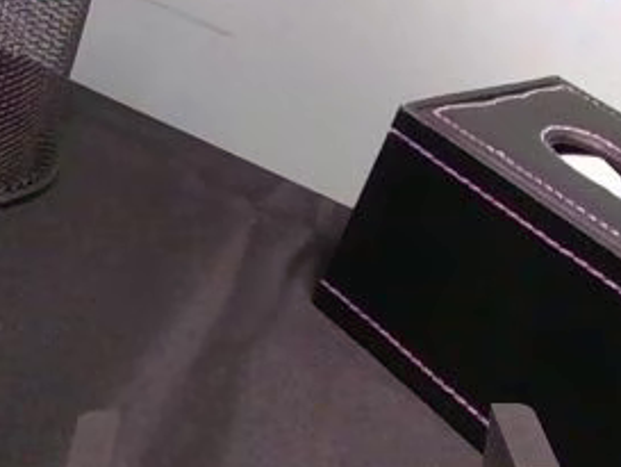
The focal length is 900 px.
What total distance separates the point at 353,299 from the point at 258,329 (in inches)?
1.61

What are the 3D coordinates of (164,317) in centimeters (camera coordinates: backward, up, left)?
(-33.1, -3.1, 5.4)

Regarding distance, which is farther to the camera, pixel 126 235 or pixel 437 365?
pixel 126 235

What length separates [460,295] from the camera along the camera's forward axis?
12.87 inches

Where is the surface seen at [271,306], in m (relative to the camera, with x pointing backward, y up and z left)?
(-0.359, -0.028, 0.016)

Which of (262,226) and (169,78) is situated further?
(169,78)

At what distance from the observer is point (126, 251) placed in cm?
35.5

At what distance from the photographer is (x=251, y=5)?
2.253 ft

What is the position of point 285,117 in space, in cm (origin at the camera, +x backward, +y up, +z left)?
(-72.4, 9.5, 2.1)

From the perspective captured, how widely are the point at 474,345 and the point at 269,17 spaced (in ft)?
1.390

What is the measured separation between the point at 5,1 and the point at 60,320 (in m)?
0.112

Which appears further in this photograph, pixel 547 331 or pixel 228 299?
pixel 228 299

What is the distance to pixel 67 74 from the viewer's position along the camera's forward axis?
34.4 cm

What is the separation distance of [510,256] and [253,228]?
0.419ft

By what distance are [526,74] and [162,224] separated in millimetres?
369

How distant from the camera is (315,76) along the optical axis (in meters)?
0.701

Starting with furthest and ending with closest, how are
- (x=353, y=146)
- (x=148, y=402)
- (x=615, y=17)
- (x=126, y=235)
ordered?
1. (x=353, y=146)
2. (x=615, y=17)
3. (x=126, y=235)
4. (x=148, y=402)

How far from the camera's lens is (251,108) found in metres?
0.729

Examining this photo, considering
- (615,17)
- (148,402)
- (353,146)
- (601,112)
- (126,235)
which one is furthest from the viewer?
(353,146)

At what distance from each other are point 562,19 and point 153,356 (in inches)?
17.17

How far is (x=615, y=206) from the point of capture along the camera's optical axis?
31.7 centimetres

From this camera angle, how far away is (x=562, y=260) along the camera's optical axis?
298 mm

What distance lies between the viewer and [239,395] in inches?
12.32
